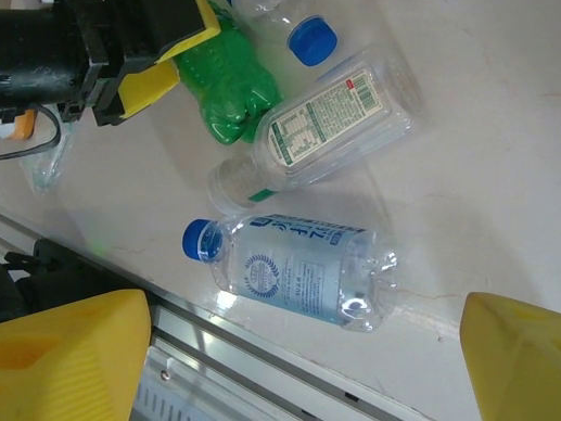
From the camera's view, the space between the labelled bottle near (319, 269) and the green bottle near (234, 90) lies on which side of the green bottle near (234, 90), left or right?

Right.

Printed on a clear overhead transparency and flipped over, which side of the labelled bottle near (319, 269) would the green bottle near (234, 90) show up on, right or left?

Right.

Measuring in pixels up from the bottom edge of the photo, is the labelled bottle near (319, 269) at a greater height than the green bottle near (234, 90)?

No.

